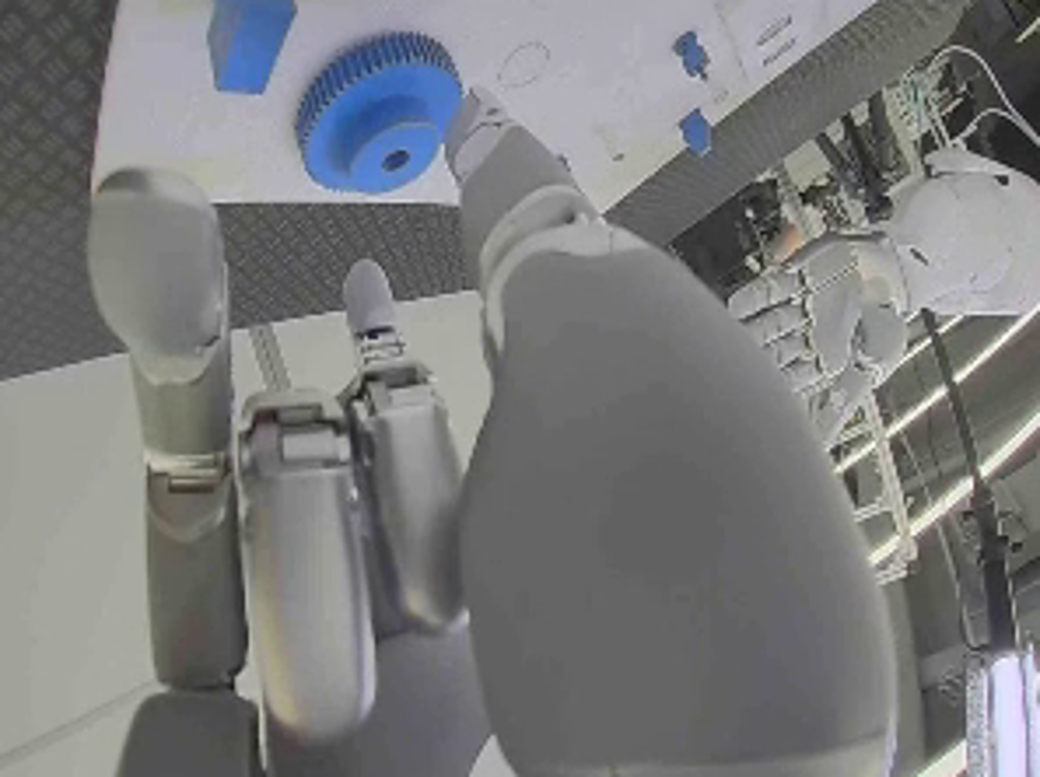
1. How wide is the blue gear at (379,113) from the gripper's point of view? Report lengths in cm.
5.6 cm
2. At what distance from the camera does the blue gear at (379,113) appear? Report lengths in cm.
14.0 cm
